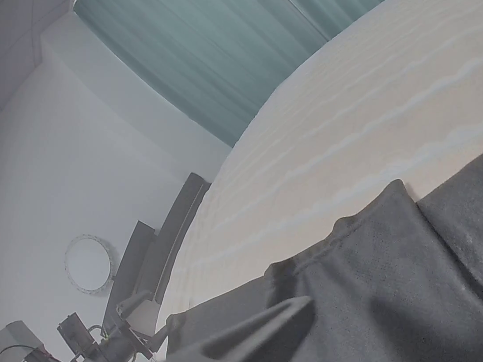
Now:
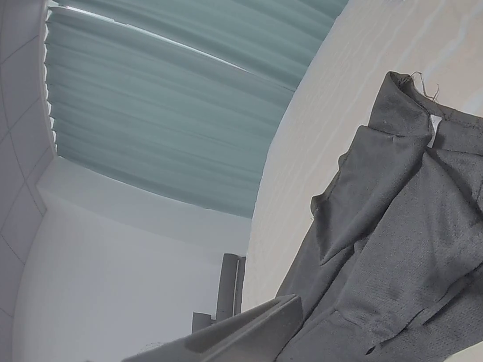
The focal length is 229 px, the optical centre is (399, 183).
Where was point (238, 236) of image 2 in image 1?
[212, 160]
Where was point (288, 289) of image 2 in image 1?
[214, 319]
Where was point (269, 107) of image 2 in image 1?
[295, 45]
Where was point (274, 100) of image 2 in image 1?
[302, 40]
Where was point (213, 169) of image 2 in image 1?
[213, 84]
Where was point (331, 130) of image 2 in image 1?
[347, 131]
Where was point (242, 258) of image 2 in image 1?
[204, 188]
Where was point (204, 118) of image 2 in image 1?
[224, 29]
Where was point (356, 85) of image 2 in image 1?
[412, 84]
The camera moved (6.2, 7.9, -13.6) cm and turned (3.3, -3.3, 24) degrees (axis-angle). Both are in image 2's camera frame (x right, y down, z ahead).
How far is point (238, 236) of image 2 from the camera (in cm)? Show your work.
Same point in image 1: (212, 160)
Lens distortion: too large to triangulate
Depth by eye ≈ 226.0 cm
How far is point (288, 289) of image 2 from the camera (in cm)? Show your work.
Same point in image 1: (214, 319)
Lens distortion: too large to triangulate
Depth by eye ≈ 34.6 cm
